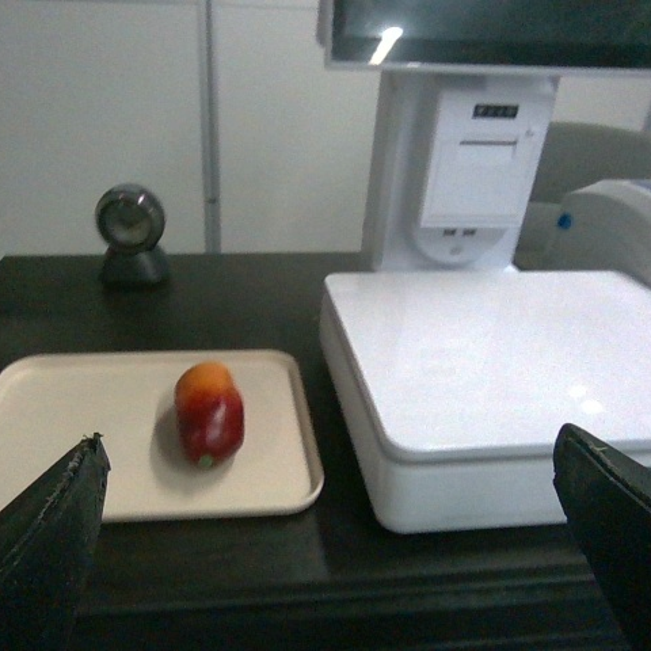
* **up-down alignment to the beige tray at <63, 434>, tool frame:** Down 25.6 centimetres
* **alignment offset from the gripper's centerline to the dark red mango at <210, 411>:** Left 6.3 centimetres; down 20.6 centimetres
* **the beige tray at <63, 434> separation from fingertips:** 44.5 centimetres
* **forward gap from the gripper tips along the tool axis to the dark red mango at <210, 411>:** 27.2 centimetres
